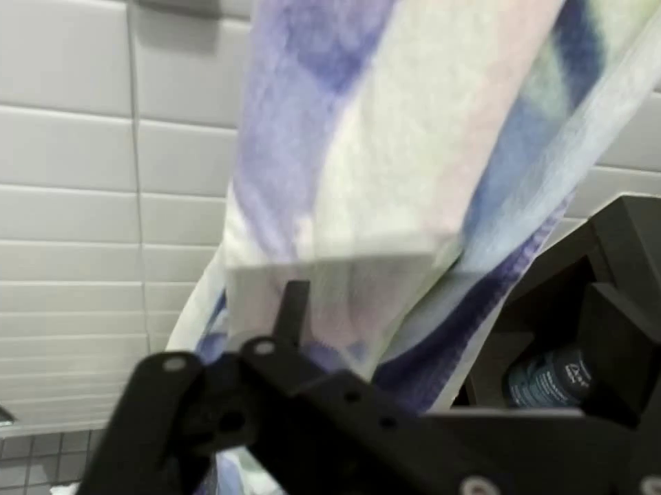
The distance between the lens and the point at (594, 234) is 45.3 centimeters.
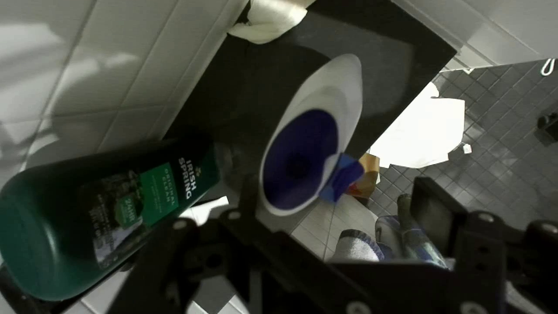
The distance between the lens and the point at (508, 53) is 23.5 centimeters.
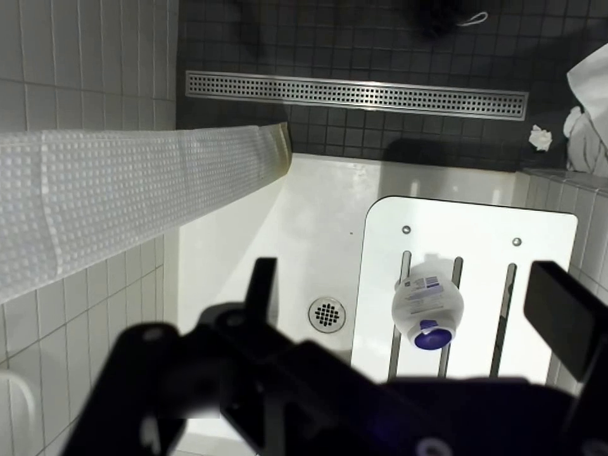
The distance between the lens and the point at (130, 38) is 106.9 centimeters.
